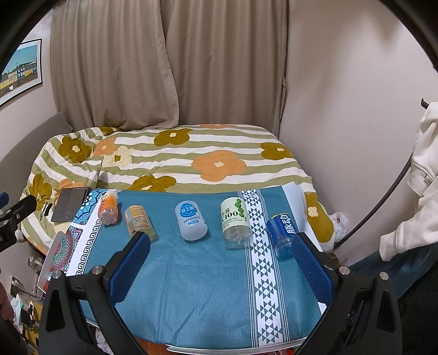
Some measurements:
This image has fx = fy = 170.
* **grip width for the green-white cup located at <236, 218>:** 6 cm
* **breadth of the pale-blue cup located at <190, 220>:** 6 cm
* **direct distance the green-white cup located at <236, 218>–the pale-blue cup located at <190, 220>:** 10 cm
